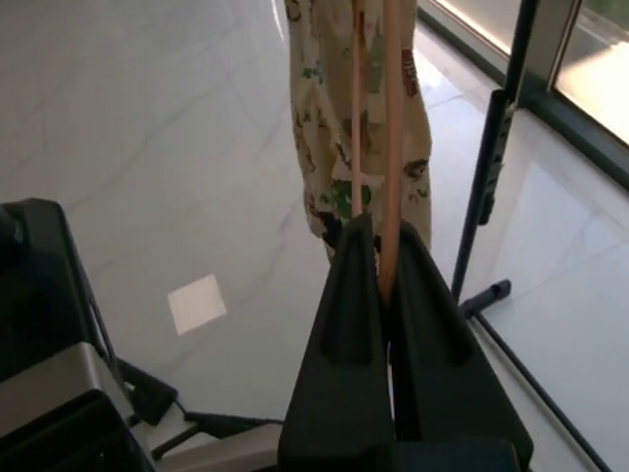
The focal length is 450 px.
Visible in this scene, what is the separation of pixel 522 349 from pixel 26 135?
77.63 inches

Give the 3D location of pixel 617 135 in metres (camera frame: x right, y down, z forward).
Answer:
(0.945, -0.312, 1.342)

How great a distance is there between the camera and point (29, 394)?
37.3 centimetres

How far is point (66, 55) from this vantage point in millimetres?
2180

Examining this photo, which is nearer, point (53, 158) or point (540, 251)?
point (540, 251)

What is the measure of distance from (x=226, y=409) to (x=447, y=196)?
2.887ft

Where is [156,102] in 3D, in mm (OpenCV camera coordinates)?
(-632, -536, 1844)

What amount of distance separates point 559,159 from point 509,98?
948 millimetres

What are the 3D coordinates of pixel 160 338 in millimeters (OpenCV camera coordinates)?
(-413, 278, 1232)

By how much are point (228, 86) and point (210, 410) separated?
1.262 m

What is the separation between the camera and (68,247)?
1.565 ft

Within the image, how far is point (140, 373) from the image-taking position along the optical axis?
1157 millimetres

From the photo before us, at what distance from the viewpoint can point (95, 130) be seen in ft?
5.924

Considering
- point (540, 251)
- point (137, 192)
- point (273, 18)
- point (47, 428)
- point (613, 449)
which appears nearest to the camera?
point (47, 428)

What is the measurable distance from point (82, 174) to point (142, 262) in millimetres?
521

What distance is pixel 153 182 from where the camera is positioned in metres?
1.581

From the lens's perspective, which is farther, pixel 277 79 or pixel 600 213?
pixel 277 79

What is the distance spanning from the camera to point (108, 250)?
143.9 centimetres

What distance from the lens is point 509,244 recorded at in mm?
1269

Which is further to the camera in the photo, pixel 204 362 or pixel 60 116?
pixel 60 116

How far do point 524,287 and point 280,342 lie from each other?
67.6 cm

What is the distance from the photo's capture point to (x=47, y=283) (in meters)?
0.441

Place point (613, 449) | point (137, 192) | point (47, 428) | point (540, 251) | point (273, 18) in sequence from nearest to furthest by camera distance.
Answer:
point (47, 428) < point (613, 449) < point (540, 251) < point (137, 192) < point (273, 18)
